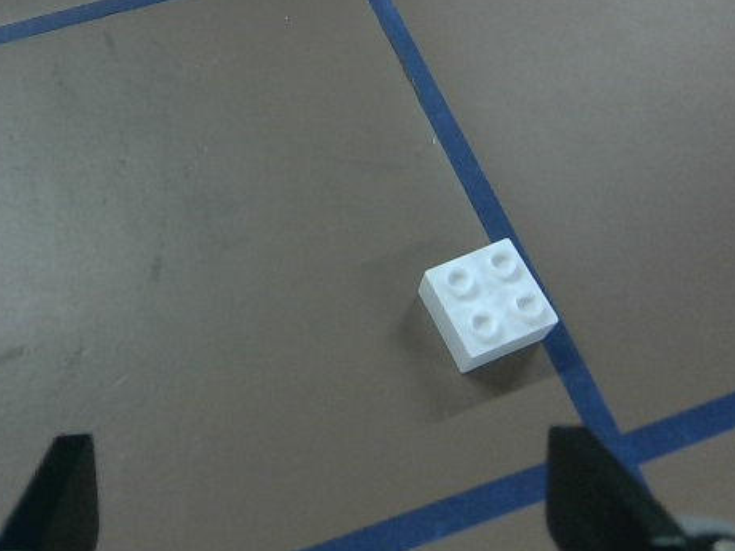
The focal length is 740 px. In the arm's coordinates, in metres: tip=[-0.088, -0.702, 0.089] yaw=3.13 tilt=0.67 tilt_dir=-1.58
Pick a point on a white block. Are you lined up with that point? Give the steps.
White block: pixel (488, 305)
Going straight down, the gripper lands at: (305, 509)
Offset right in the image ≈ 0.060 m
Offset up in the image ≈ 0.056 m
Image right, in the arm's axes = (cos(yaw), sin(yaw)) = (cos(3.13), sin(3.13)) = (-1.000, 0.012)
Image up, in the arm's axes = (-sin(yaw), cos(yaw)) = (-0.012, -1.000)
Move = offset right × image right + offset up × image up = 0.060 × (-1.000, 0.012) + 0.056 × (-0.012, -1.000) = (-0.061, -0.055) m
Target = tip + move = (-0.088, -0.702) + (-0.061, -0.055) = (-0.149, -0.757) m
Distance to move = √((-0.061)² + (-0.055)²) = 0.082 m
Lined up (within 0.02 m)? 0.082 ≥ 0.02, so no
